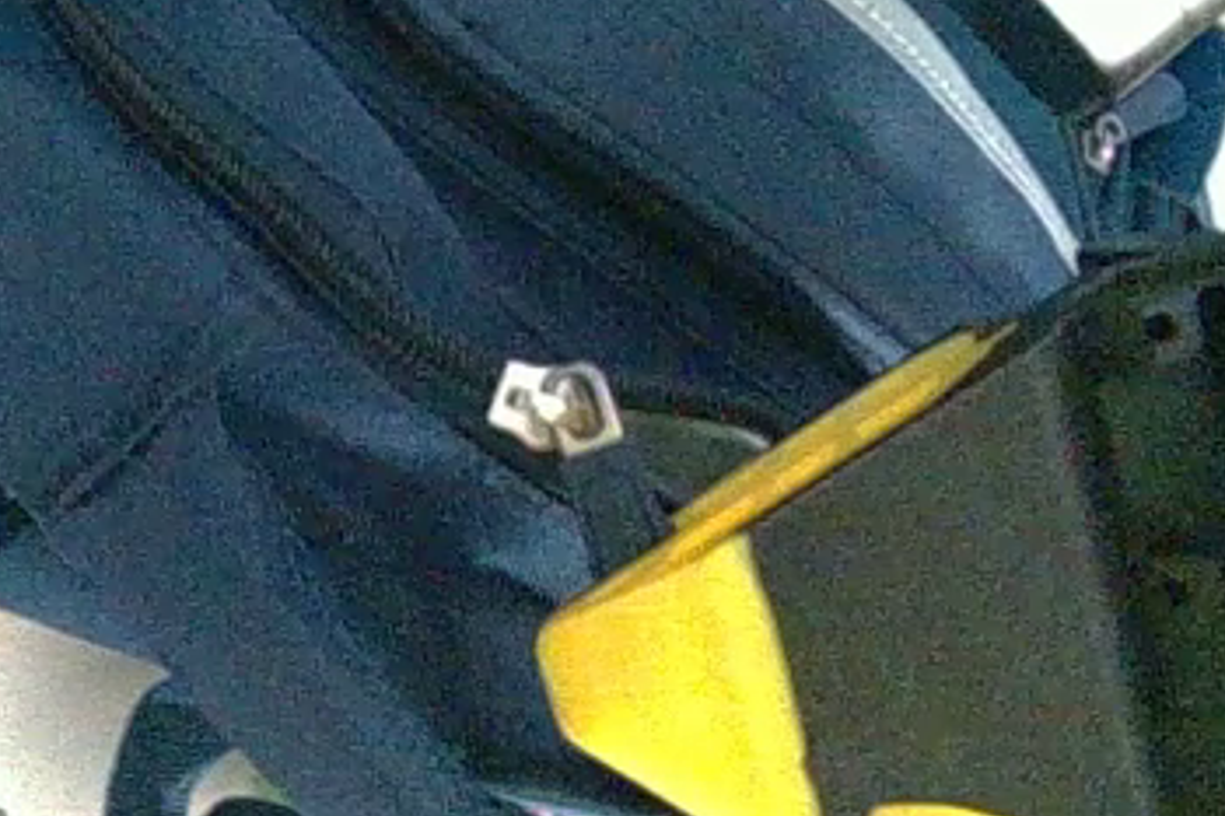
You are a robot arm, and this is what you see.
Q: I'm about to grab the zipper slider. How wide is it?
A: 1.1 cm
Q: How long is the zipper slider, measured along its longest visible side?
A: 1.7 cm
